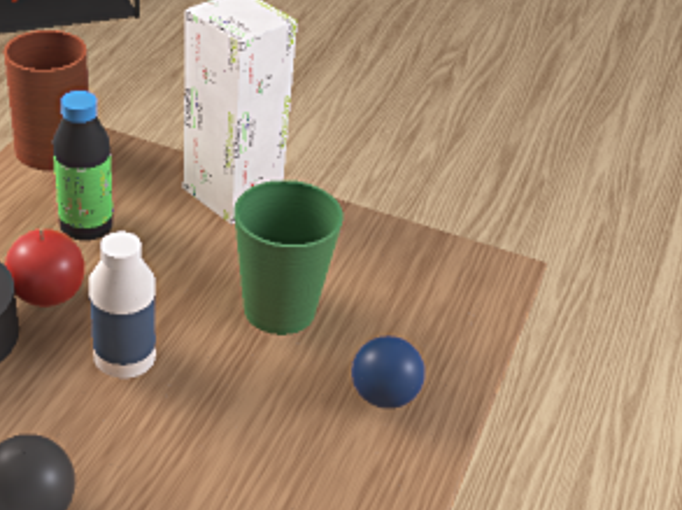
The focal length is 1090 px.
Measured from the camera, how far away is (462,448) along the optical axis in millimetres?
848

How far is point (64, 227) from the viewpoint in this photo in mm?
987

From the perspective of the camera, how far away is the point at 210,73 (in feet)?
3.127

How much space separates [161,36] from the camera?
2840mm

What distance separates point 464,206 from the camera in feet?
7.861

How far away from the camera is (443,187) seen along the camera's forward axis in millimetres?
2441

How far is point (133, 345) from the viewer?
843 mm

